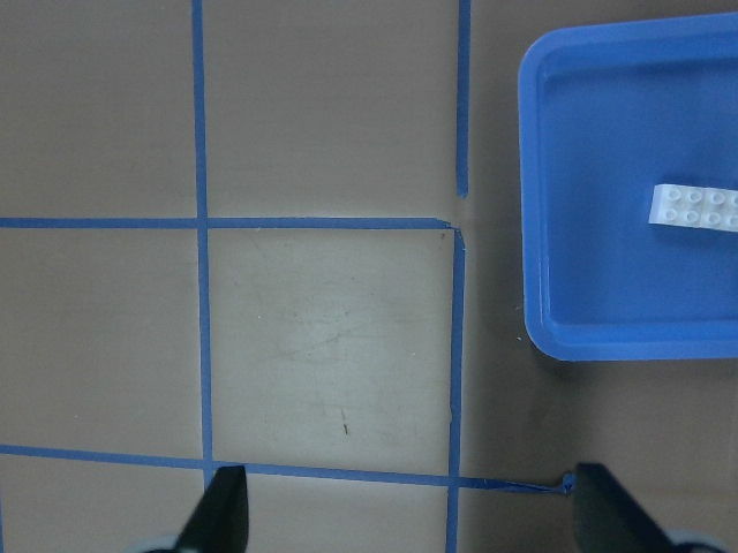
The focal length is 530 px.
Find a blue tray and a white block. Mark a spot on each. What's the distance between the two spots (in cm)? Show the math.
Blue tray: pixel (629, 104), depth ≈ 44.3 cm
White block: pixel (677, 206), depth ≈ 42.9 cm
Difference in the image plane ≈ 9.3 cm
Depth difference = 44.3 - 42.9 = 1.4 cm
Distance = sqrt(difference in the image plane^2 + depth difference^2) = sqrt(9.3^2 + 1.4^2) = 9.4 cm
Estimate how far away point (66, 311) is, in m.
0.54
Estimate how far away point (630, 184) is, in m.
0.45
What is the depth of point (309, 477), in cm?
51.8
